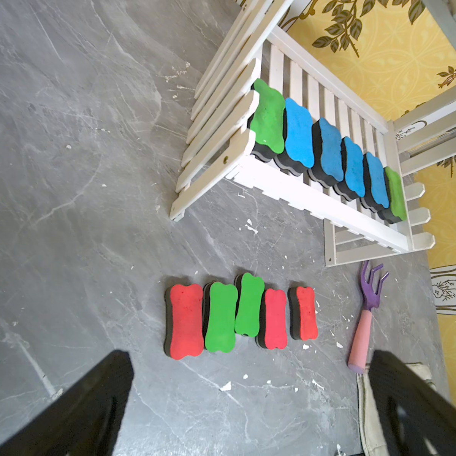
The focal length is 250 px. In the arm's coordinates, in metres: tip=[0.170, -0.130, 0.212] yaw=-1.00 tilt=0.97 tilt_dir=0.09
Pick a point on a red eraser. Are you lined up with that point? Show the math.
Red eraser: at (185, 339)
Spot straight below the gripper: (130, 337)
Error right in the picture ≈ 0.052 m
Error up in the picture ≈ -0.002 m
Picture right, in the arm's axes = (cos(yaw), sin(yaw)) = (cos(-1.00), sin(-1.00)) = (0.540, -0.841)
Picture up, in the arm's axes = (-sin(yaw), cos(yaw)) = (0.841, 0.540)
Move = error right × picture right + error up × picture up = 0.052 × (0.540, -0.841) + (-0.002) × (0.841, 0.540) = (0.026, -0.045) m
Goal = tip + move = (0.170, -0.130) + (0.026, -0.045) = (0.196, -0.175) m
Length of the move = √(0.026² + (-0.045)²) = 0.052 m
Lined up (within 0.02 m)? 0.052 ≥ 0.02, so no
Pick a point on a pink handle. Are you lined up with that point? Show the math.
Pink handle: at (360, 345)
Spot straight below the gripper: (130, 337)
Error right in the picture ≈ 0.361 m
Error up in the picture ≈ -0.023 m
Picture right, in the arm's axes = (cos(yaw), sin(yaw)) = (cos(-1.00), sin(-1.00)) = (0.540, -0.841)
Picture up, in the arm's axes = (-sin(yaw), cos(yaw)) = (0.841, 0.540)
Move = error right × picture right + error up × picture up = 0.361 × (0.540, -0.841) + (-0.023) × (0.841, 0.540) = (0.176, -0.316) m
Goal = tip + move = (0.170, -0.130) + (0.176, -0.316) = (0.346, -0.446) m
Length of the move = √(0.176² + (-0.316)²) = 0.362 m
Lined up (within 0.02 m)? 0.362 ≥ 0.02, so no
